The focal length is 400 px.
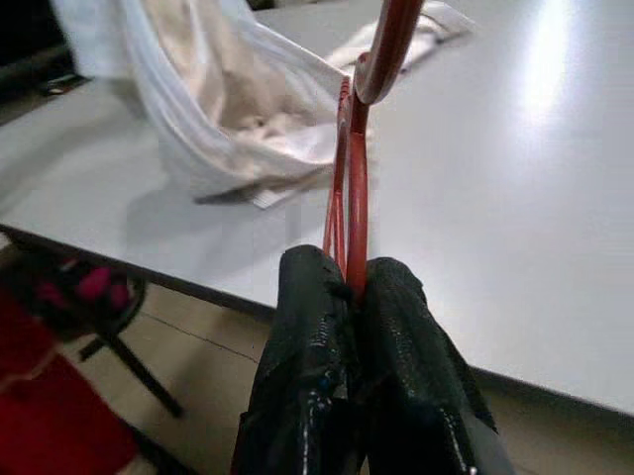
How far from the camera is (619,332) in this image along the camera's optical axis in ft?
0.530

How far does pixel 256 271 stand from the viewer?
22.5cm

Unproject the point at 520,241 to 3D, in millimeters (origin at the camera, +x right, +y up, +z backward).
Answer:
(107, -3, -207)

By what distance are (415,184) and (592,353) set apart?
14.0cm

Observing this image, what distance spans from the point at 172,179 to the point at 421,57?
296 millimetres

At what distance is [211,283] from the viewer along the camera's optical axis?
0.743 ft

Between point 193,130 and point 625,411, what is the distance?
0.807 ft

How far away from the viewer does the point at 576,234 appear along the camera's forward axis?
0.204 meters

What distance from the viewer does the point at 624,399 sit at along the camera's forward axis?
0.468ft

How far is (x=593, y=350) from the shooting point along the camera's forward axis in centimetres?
15.8

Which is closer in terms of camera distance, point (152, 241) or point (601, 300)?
point (601, 300)

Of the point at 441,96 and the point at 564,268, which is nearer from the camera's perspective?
the point at 564,268

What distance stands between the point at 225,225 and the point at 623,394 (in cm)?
22.0

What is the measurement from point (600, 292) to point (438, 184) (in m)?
0.111

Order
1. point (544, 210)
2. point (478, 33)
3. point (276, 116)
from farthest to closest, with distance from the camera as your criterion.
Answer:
point (478, 33), point (276, 116), point (544, 210)

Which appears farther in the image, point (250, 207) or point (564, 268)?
point (250, 207)

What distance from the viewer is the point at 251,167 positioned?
0.855ft

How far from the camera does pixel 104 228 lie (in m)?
0.294

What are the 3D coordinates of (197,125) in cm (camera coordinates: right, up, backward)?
(-7.2, 6.8, -24.2)

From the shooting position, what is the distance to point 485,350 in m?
0.166

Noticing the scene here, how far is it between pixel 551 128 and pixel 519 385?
0.668 feet

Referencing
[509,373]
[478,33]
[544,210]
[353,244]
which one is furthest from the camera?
[478,33]

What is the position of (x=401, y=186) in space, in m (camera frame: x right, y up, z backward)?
(0.057, 0.033, -0.264)
